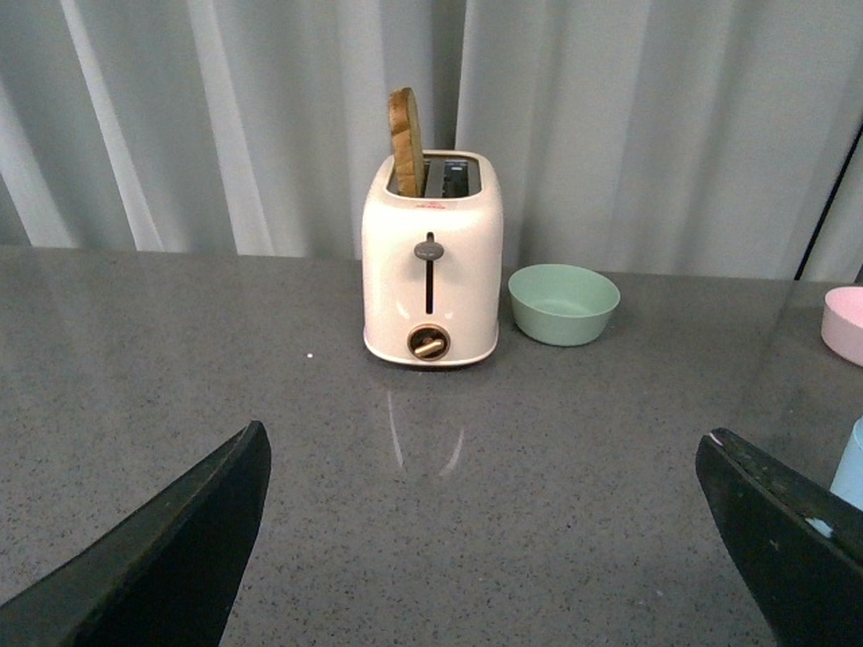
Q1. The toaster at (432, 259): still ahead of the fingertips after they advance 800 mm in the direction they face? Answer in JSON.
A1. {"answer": false}

